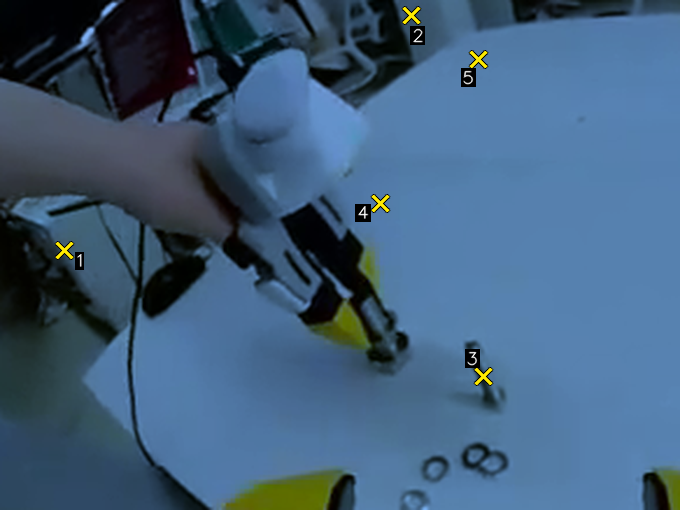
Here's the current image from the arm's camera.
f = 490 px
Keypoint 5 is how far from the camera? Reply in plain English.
Keypoint 5 has a depth from the camera of 946 millimeters.

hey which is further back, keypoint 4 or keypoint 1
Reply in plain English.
Comparing keypoint 4 with keypoint 1, the object at greater depth is keypoint 1.

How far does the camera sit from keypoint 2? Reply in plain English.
In this image, the depth of keypoint 2 is roughly 3347 millimeters.

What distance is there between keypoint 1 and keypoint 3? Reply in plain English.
A string stretched from keypoint 1 to keypoint 3 would measure 2236 millimeters.

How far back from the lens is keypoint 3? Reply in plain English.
Relative to the camera, keypoint 3 sits at a depth of 287 millimeters.

